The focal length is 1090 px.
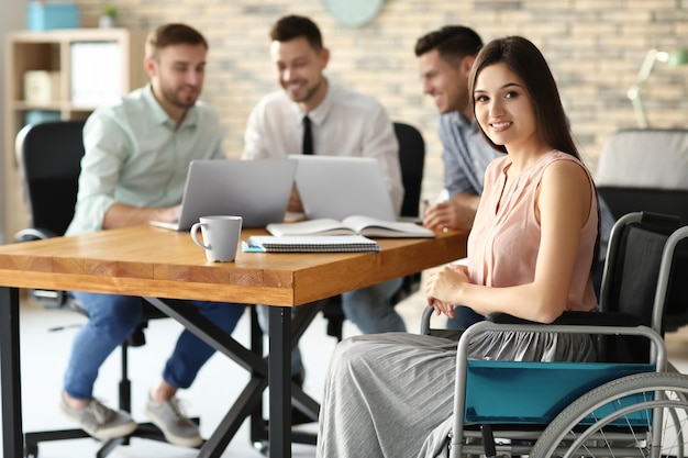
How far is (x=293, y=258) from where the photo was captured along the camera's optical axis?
7.68 feet

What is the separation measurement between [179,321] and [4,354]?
0.41m

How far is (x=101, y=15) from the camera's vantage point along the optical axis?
6289 mm

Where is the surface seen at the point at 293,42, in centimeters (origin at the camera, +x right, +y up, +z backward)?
(-16, 61, -360)

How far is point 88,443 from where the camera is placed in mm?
3531

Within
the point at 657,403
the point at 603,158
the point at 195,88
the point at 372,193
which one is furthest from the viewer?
the point at 603,158

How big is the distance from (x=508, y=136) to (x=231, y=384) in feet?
7.74

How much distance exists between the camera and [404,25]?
222 inches

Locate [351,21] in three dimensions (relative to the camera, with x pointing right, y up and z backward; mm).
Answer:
(37, 1087, -5723)

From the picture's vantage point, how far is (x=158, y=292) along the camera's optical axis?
225cm

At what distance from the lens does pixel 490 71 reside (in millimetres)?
2252

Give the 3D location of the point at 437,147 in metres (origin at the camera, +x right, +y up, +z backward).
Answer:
(0.49, 0.42, -5.69)

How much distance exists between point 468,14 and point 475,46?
6.50ft

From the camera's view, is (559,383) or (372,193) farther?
(372,193)

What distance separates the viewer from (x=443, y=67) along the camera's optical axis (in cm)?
356

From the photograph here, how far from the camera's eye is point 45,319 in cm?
570

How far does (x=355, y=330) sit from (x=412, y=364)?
3.28m

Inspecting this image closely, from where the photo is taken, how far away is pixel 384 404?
211 cm

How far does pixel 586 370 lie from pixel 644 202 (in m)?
2.15

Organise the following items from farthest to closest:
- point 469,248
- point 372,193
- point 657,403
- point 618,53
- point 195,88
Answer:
point 618,53, point 195,88, point 372,193, point 469,248, point 657,403

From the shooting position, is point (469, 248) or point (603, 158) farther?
point (603, 158)

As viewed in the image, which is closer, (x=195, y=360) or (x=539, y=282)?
(x=539, y=282)

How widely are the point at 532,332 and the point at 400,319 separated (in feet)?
4.79
